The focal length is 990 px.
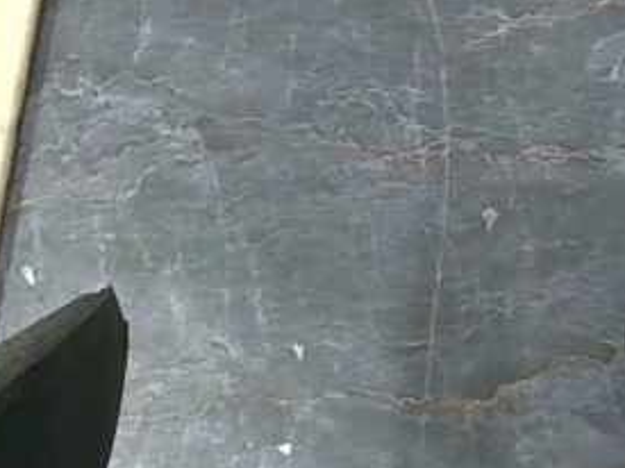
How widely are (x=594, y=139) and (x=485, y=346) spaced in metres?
0.058

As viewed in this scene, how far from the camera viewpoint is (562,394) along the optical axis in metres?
0.236

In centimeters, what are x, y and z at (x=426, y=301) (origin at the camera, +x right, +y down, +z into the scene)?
(2.9, 1.6, 24.3)

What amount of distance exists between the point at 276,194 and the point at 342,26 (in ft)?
0.152

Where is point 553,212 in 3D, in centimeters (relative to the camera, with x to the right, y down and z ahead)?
(6.0, -0.5, 24.0)

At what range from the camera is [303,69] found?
25.2 centimetres

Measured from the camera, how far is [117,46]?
0.852 feet

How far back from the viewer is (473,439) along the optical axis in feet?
0.784

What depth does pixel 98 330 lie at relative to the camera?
0.138 meters

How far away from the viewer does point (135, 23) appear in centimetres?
25.9

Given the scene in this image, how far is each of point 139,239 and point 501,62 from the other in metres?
0.102

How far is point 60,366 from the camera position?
121 mm

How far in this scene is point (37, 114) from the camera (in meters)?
0.262

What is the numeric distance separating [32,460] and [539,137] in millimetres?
164

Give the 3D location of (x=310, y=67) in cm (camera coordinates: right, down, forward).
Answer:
(0.0, -4.3, 25.2)

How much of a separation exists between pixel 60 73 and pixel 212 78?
4.1cm

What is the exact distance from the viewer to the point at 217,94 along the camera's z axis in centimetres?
25.5
